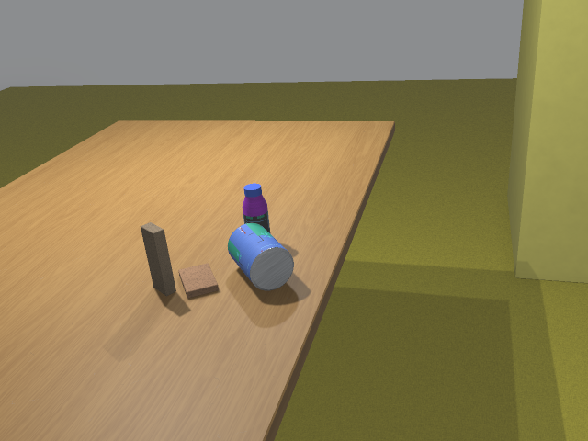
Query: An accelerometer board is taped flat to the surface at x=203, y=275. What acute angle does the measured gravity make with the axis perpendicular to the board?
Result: 0 degrees
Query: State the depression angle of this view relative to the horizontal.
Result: 26 degrees
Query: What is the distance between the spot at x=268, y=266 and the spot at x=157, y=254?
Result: 17.1 cm
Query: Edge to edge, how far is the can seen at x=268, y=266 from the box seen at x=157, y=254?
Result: 10.0 cm
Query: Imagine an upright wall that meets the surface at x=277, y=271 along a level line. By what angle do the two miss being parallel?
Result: 0 degrees
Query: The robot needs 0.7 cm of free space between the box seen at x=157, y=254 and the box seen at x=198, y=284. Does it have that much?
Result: yep
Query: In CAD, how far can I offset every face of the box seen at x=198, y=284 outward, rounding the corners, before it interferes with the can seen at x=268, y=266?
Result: 3.8 cm
